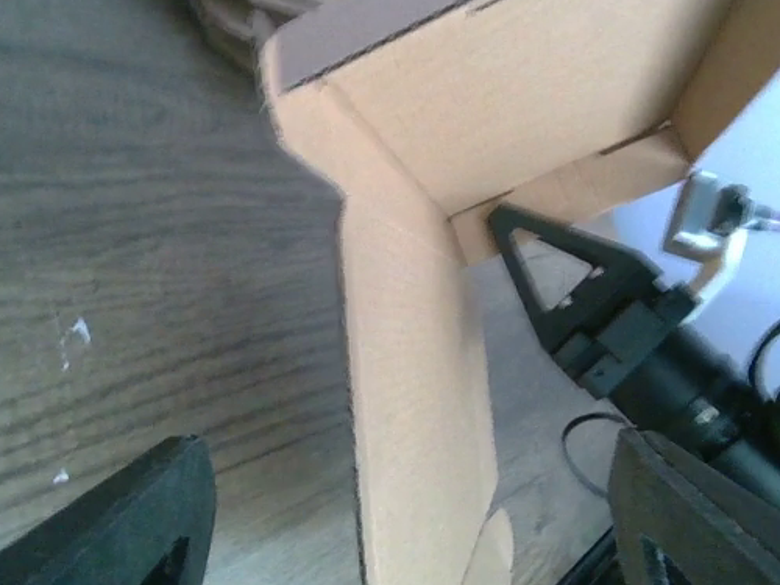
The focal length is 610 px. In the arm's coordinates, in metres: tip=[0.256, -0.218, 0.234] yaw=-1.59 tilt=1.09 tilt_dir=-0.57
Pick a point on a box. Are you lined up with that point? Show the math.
Box: pixel (549, 63)
Spot straight below the gripper: (11, 502)
Error right in the image ≈ 0.071 m
Error up in the image ≈ 0.126 m
Image right, in the arm's axes = (cos(yaw), sin(yaw)) = (cos(-1.59), sin(-1.59)) = (-0.019, -1.000)
Image up, in the arm's axes = (-sin(yaw), cos(yaw)) = (1.000, -0.019)
Move = error right * image right + error up * image up = 0.071 * (-0.019, -1.000) + 0.126 * (1.000, -0.019) = (0.125, -0.073) m
New position = tip + move = (0.256, -0.218) + (0.125, -0.073) = (0.381, -0.291) m
Distance to move = sqrt(0.125^2 + (-0.073)^2) = 0.145 m
Lined up (within 0.02 m)? 0.145 >= 0.02, so no
